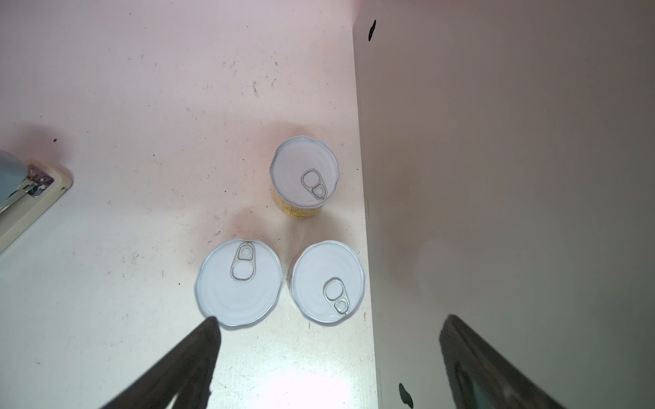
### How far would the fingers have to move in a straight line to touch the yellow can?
approximately 17.3 cm

